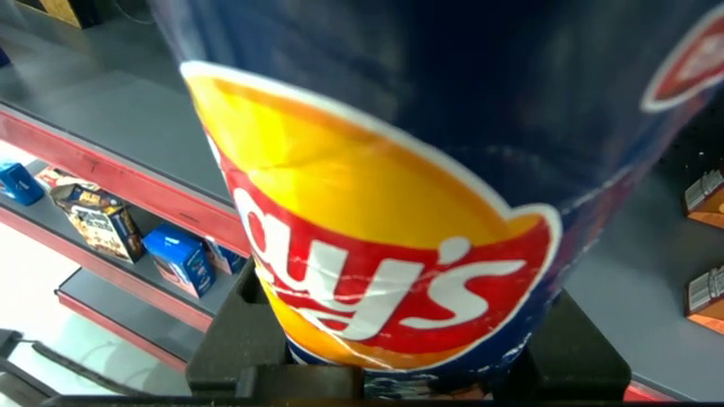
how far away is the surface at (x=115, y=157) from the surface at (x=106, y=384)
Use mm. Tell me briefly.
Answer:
Around 961 mm, point to point.
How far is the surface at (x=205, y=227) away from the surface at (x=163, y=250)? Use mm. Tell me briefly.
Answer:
About 324 mm, straight-line.
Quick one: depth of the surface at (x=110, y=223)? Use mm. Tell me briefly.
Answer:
It's about 665 mm away.
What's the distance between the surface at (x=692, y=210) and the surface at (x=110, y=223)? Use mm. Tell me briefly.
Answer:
Around 846 mm, point to point.
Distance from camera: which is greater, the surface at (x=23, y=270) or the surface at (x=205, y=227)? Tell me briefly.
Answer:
The surface at (x=23, y=270) lies farther out.
